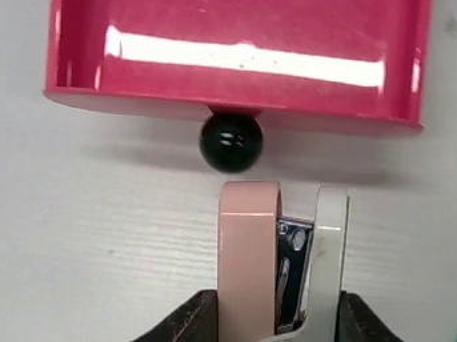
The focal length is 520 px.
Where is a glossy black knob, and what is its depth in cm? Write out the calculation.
Position in the image: (231, 136)
Endpoints: (200, 143), (261, 143)
Apparent size = 261 - 200 = 61 px
Real size: about 2.8 cm
Distance from the camera = focal length * real size / apparent size = 520 * 2.8 / 61 = 23.9 cm
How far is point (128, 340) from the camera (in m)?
0.296
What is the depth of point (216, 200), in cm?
30.8
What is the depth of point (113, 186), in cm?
31.0
